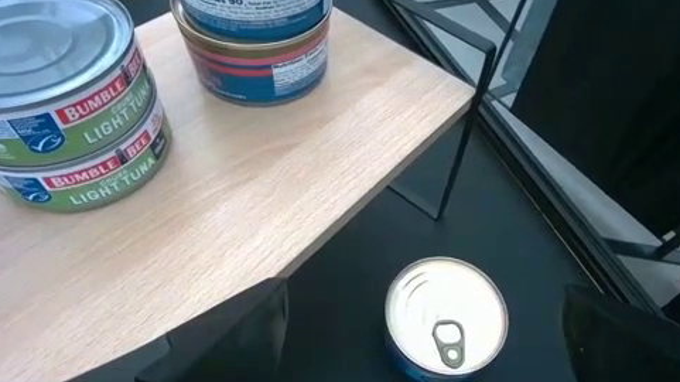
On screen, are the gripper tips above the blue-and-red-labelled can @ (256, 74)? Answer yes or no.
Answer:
No.
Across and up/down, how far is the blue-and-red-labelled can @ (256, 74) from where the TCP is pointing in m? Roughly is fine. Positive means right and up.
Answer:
(-0.08, +0.04)
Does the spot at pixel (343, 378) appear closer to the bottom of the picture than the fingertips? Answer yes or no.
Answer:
Yes.
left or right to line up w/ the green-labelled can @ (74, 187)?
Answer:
left
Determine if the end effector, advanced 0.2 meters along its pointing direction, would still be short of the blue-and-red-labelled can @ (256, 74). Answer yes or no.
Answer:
No.
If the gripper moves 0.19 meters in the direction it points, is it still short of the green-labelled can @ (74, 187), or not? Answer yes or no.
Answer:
No.
